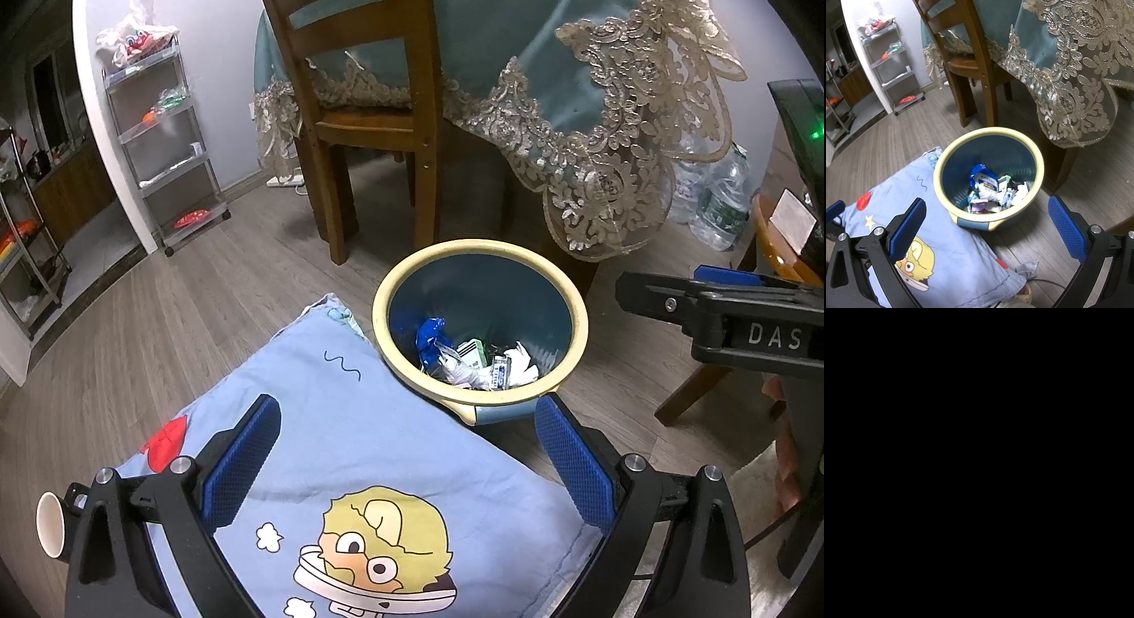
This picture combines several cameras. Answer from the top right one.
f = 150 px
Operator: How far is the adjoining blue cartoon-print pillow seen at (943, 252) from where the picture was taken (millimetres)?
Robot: 258
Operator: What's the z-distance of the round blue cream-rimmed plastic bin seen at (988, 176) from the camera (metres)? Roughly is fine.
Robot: 0.52
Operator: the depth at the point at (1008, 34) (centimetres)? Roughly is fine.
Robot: 27
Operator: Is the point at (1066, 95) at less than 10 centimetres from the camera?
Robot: no
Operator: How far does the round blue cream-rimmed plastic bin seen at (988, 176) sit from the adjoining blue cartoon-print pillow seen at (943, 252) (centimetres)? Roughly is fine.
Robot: 31
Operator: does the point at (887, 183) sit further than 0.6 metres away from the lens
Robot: no
